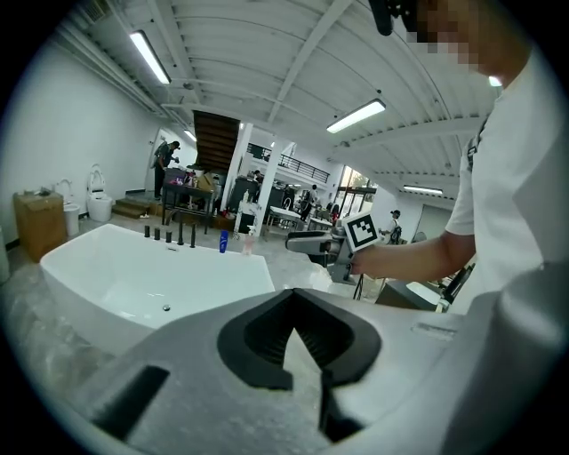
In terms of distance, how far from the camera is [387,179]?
390.3 centimetres

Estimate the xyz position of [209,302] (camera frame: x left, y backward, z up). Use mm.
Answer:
(379, -535, -376)

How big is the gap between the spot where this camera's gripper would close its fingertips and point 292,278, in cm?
209.4

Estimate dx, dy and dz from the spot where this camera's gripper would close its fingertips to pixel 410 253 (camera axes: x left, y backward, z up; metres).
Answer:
(-0.259, -0.123, -0.012)

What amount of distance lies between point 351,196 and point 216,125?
5.872m

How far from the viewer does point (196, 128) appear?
2947mm

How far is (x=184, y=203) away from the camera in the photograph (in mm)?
2657

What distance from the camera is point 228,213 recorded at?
10.360ft

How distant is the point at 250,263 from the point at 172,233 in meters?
2.161

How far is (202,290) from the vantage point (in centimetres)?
59.1

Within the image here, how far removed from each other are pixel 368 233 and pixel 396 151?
142.39 inches

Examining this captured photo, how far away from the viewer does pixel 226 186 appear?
121.72 inches

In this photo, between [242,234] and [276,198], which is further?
[276,198]

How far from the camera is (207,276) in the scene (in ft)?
2.316

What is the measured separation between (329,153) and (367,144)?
49.15 inches

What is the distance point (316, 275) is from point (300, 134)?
3.326 meters

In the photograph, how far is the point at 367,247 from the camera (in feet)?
0.884

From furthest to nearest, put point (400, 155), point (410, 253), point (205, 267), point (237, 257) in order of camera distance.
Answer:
point (400, 155) → point (237, 257) → point (205, 267) → point (410, 253)

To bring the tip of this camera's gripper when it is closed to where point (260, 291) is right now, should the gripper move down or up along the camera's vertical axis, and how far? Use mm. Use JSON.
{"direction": "down", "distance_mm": 343}

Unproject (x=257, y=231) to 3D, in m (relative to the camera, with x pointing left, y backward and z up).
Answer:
(0.742, -3.133, -0.173)

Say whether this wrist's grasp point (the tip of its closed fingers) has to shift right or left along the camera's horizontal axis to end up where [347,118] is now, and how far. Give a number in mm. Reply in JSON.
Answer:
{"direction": "right", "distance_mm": 896}

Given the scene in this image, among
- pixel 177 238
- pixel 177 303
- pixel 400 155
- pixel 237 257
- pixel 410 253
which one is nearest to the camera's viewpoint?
pixel 410 253

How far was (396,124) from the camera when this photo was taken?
5.386ft

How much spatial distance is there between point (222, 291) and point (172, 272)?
33.4 cm

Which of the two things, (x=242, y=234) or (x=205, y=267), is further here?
(x=242, y=234)

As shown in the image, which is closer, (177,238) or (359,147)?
(177,238)

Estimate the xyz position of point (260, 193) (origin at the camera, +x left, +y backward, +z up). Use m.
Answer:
(0.666, -3.144, 0.744)
